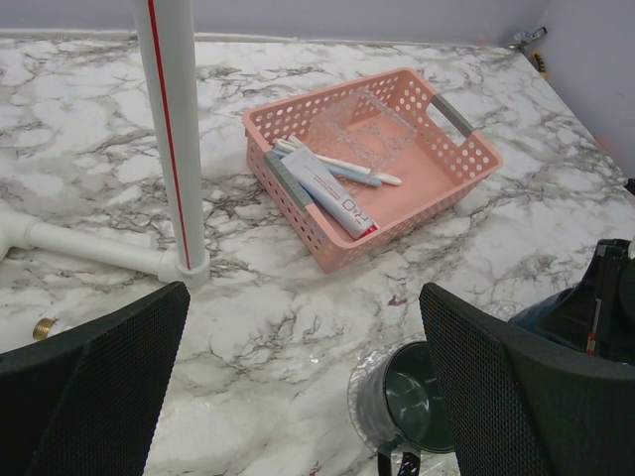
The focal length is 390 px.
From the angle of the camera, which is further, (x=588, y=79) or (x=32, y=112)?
(x=588, y=79)

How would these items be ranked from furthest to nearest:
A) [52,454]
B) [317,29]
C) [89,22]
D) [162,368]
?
[317,29] > [89,22] > [162,368] > [52,454]

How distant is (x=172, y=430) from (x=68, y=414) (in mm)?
308

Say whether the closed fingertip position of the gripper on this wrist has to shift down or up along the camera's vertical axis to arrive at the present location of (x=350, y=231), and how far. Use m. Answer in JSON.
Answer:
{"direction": "up", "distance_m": 0.033}

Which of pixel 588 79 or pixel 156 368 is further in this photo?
pixel 588 79

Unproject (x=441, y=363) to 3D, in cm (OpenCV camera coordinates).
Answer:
(3.8, 3.8, 12.3)

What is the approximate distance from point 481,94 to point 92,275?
2.387 feet

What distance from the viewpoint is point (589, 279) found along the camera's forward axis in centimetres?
34.4

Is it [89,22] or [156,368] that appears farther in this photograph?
[89,22]

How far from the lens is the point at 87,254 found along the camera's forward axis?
387 mm

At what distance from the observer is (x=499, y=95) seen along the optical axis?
0.768 m

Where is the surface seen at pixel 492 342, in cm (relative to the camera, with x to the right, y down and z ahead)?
(3.9, 2.3, 8.7)

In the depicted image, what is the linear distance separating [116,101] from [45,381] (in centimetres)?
54.3

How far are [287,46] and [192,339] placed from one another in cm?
53.0

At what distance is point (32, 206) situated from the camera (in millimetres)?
417

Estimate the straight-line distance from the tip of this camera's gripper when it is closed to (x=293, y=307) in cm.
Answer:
29.0

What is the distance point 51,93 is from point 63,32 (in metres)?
0.130

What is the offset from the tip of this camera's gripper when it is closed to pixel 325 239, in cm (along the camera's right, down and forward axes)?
(1.2, -2.2, 25.2)

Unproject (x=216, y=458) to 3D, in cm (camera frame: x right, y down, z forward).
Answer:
(-9.3, 19.2, 34.3)

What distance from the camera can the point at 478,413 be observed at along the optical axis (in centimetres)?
9.4

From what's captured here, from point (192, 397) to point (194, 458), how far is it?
5.2 centimetres

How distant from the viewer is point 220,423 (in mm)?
358

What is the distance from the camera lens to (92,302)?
38.3cm

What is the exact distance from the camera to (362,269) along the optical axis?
482 mm

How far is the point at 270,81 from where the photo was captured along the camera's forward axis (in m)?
0.616

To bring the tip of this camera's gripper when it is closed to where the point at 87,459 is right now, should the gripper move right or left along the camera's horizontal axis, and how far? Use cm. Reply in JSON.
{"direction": "left", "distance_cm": 4.6}

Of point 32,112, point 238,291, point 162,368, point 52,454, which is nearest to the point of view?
point 52,454
